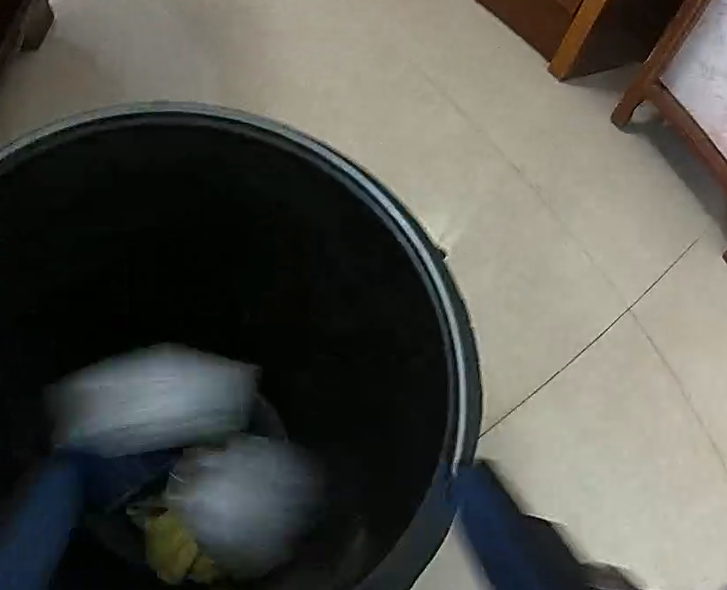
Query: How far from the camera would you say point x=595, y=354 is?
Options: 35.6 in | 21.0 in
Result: 21.0 in
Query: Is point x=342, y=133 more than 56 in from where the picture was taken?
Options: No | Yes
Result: No
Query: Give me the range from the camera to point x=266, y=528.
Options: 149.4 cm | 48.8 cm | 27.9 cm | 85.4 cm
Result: 27.9 cm
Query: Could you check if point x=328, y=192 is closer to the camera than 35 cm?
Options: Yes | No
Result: Yes
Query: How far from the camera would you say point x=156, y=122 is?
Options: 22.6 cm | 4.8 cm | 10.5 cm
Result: 22.6 cm
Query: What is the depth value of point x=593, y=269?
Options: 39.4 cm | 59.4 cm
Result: 59.4 cm
